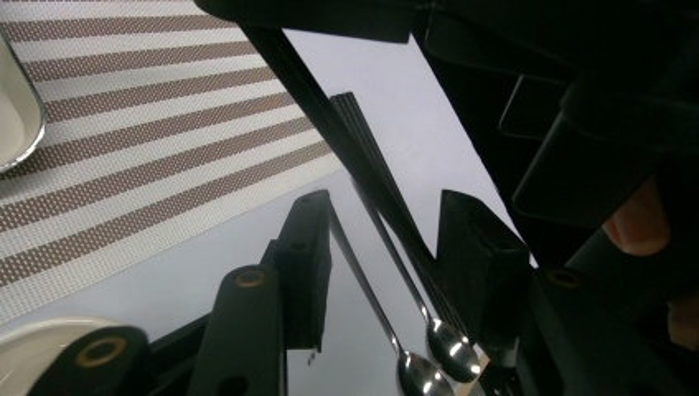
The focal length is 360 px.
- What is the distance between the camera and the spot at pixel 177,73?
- about 9 inches
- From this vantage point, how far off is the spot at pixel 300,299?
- about 3 inches
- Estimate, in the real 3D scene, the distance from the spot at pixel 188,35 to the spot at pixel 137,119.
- about 3 inches
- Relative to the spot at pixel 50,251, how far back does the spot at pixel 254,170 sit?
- about 3 inches
